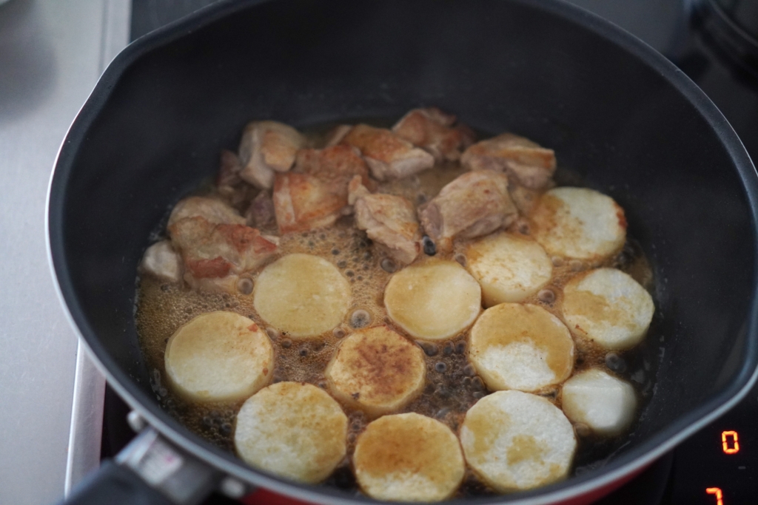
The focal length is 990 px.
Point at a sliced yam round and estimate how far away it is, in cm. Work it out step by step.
Position in the image: (517, 441)
Edges: (462, 427), (572, 454)
Span in pixels = √((572 − 462)² + (454 − 427)²) = 113 px
Real span ≈ 4.6 cm
Distance from the camera = focal length × real span ÷ span in pixels = 990 × 4.6 ÷ 113 = 40.3 cm
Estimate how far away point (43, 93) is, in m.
0.486
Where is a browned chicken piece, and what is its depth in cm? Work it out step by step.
Position in the image: (218, 251)
Edges: (174, 247), (273, 253)
Span in pixels = √((273 − 174)² + (253 − 247)²) = 99 px
Real span ≈ 4.5 cm
Distance from the camera = focal length × real span ÷ span in pixels = 990 × 4.5 ÷ 99 = 45.0 cm
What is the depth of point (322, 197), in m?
0.469
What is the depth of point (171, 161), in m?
0.478
